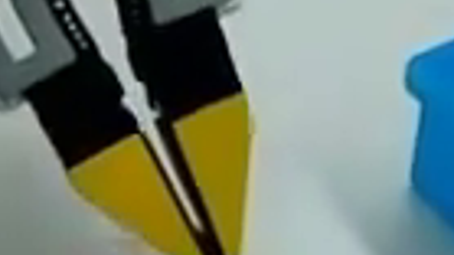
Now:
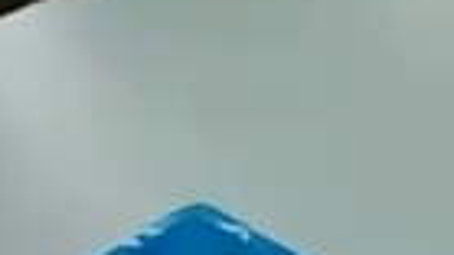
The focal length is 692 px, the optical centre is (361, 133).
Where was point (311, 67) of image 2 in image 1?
out of view
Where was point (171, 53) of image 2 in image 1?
out of view
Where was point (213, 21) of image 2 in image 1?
out of view
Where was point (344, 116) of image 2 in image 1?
out of view
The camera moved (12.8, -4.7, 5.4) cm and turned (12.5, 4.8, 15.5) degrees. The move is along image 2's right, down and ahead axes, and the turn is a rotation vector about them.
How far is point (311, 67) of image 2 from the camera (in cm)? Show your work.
Same point in image 1: out of view, so can't triangulate
Depth ≈ 45.6 cm
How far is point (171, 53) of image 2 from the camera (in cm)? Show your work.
Same point in image 1: out of view, so can't triangulate
Depth ≈ 50.4 cm
